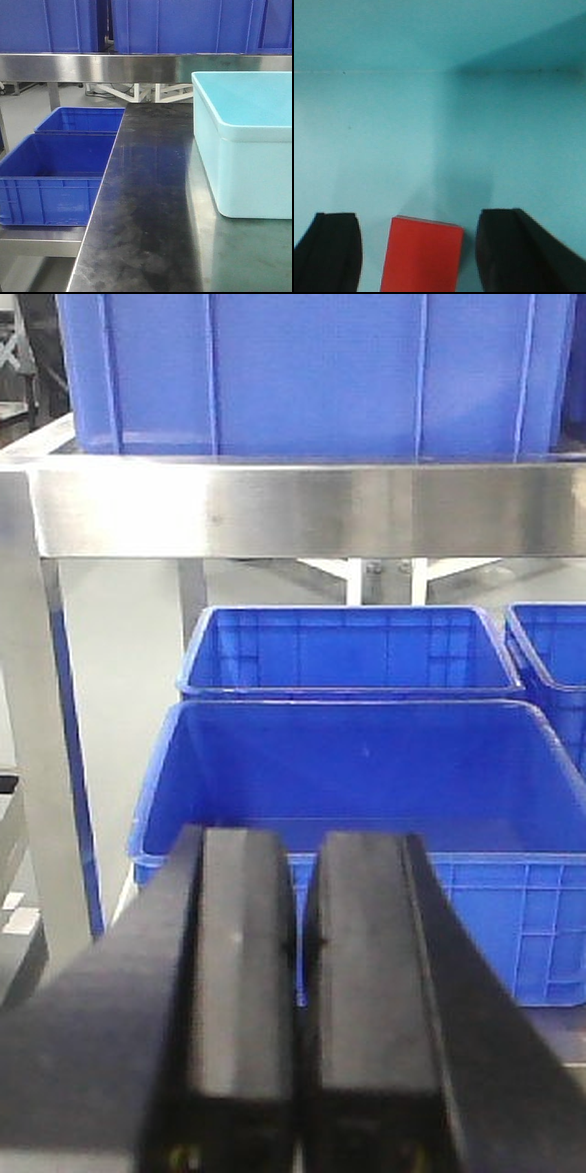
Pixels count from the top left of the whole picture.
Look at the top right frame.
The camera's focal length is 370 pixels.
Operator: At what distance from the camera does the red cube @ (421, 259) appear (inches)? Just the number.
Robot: 6.4
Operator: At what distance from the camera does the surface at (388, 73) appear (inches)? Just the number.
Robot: 8.0
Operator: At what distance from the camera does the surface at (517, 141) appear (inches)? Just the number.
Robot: 7.8
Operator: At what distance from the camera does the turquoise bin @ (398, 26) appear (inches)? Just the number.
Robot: 6.4
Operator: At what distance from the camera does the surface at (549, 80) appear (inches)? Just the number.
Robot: 7.9
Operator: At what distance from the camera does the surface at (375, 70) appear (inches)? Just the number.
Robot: 8.0
